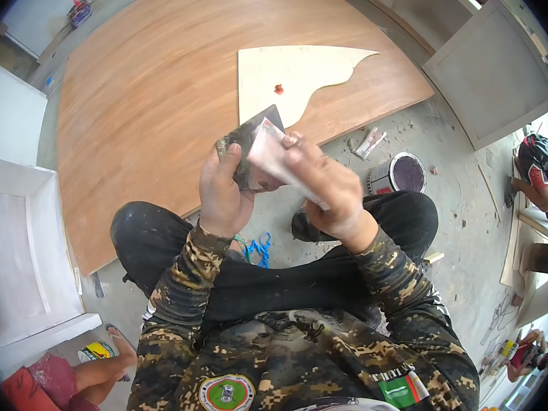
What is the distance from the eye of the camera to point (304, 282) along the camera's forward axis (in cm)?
38.7

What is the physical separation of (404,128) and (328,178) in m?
0.89

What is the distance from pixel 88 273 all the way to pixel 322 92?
1263 millimetres

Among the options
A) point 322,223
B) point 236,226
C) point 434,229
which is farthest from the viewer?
point 434,229

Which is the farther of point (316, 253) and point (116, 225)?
point (316, 253)

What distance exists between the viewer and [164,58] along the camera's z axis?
2.291 ft

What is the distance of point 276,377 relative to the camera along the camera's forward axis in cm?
18.5

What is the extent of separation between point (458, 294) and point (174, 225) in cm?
129.7

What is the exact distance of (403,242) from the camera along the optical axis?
371mm

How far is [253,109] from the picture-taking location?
709 mm

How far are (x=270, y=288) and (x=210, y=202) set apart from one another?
21.5 cm

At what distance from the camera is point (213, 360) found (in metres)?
0.21

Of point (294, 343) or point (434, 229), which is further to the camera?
point (434, 229)

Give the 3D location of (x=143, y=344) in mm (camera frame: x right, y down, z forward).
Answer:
(-192, 207, 217)

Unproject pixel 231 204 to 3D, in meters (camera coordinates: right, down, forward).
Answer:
(-0.054, -0.001, 0.265)

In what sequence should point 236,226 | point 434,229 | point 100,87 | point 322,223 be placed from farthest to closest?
point 100,87, point 434,229, point 236,226, point 322,223

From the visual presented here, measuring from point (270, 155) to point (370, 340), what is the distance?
0.28 meters

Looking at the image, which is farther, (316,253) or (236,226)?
(316,253)

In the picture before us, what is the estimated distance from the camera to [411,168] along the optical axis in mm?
666

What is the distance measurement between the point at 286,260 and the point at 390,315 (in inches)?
19.96

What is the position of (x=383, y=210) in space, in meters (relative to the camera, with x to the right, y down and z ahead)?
(0.242, 0.010, 0.424)

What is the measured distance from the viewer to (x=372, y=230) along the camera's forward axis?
0.28 meters

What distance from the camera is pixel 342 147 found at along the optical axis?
31.76 inches
